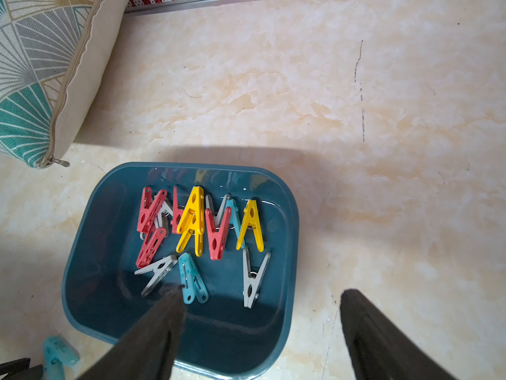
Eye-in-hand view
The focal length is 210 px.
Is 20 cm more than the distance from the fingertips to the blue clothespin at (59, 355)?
no
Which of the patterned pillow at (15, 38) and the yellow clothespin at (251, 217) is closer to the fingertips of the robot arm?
yellow clothespin
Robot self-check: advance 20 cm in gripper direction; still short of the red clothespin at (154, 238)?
no
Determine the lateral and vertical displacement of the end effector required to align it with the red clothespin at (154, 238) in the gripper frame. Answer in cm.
13.1 to the left and 8.4 down
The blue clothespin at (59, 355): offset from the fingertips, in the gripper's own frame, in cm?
24.9 to the left, 20.5 down and 8.5 forward
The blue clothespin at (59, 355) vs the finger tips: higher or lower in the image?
lower
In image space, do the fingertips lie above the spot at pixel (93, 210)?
no
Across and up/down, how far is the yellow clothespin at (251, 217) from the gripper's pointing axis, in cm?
0.9 to the left and 5.0 down
